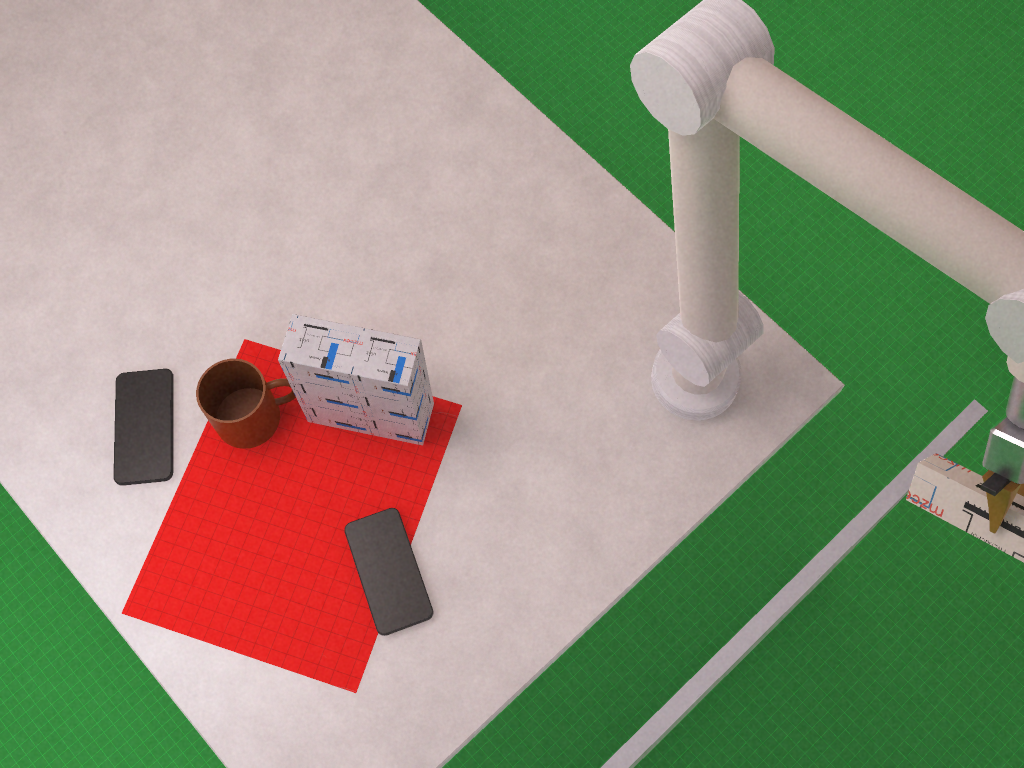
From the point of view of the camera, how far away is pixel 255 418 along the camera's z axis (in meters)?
1.537

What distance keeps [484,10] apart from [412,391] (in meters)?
1.485

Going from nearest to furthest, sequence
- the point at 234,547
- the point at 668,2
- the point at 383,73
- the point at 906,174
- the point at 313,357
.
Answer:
1. the point at 906,174
2. the point at 313,357
3. the point at 234,547
4. the point at 383,73
5. the point at 668,2

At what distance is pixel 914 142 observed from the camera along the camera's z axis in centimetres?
253.6

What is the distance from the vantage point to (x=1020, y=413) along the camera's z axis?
1138mm

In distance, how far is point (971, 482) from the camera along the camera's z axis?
4.103ft

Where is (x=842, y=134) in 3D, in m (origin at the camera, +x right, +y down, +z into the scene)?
(0.289, -0.218, 1.069)

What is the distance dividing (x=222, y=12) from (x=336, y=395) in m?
0.735

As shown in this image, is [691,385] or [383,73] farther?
[383,73]

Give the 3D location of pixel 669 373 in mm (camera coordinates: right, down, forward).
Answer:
(207, -14, 1603)

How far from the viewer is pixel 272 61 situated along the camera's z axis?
1.841 meters

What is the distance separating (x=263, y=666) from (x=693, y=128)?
0.846 metres

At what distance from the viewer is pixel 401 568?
1.536 metres

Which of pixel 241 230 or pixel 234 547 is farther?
pixel 241 230

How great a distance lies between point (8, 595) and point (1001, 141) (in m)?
2.144

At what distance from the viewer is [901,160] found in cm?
106.9

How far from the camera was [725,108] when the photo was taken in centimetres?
108.9
